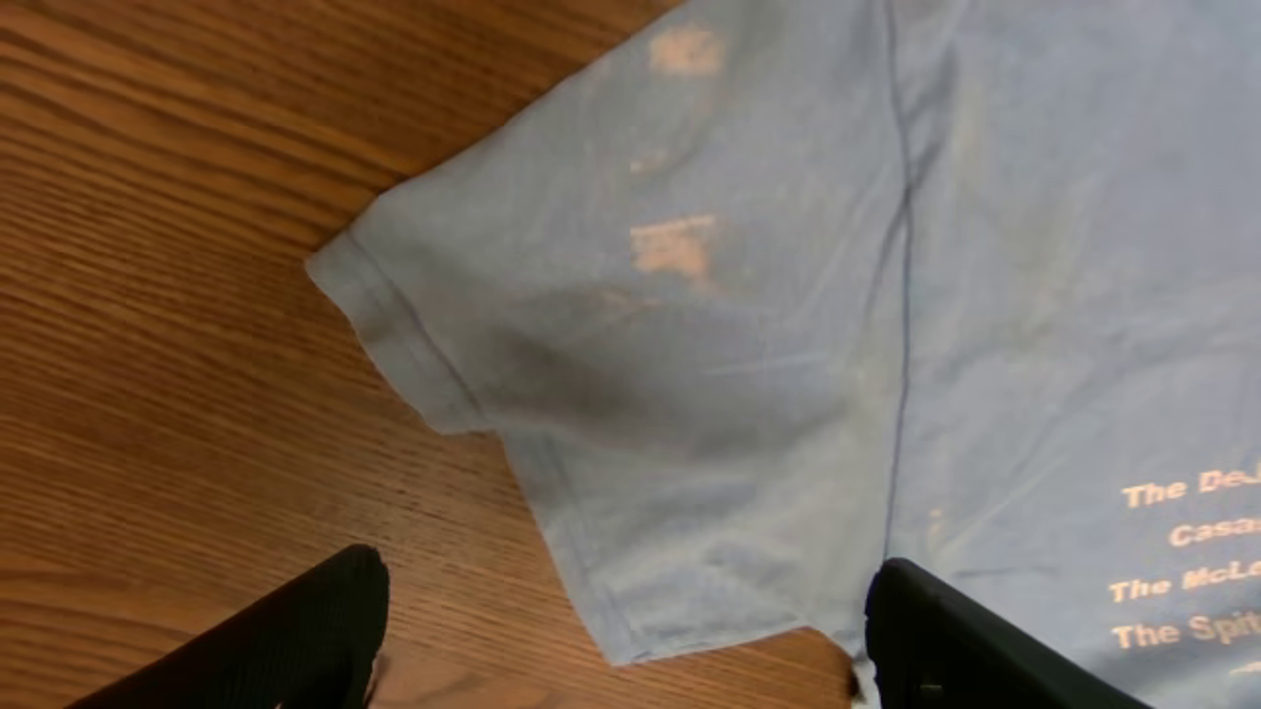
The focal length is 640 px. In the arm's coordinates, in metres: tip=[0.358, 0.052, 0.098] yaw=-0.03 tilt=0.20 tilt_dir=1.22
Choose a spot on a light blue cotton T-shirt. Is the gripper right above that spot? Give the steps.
Light blue cotton T-shirt: pixel (824, 286)
Going straight down, the gripper lands at: (607, 375)
Offset right in the picture ≈ 0.065 m
Offset up in the picture ≈ 0.027 m
Picture right, in the arm's axes = (cos(yaw), sin(yaw)) = (cos(-0.03), sin(-0.03)) = (1.000, -0.030)
Picture up, in the arm's axes = (-sin(yaw), cos(yaw)) = (0.030, 1.000)
Move = offset right × picture right + offset up × picture up = 0.065 × (1.000, -0.030) + 0.027 × (0.030, 1.000) = (0.066, 0.025) m
Goal = tip + move = (0.358, 0.052) + (0.066, 0.025) = (0.424, 0.077) m
Length of the move = √(0.066² + 0.025²) = 0.071 m
Lined up (within 0.02 m)? 0.071 ≥ 0.02, so no
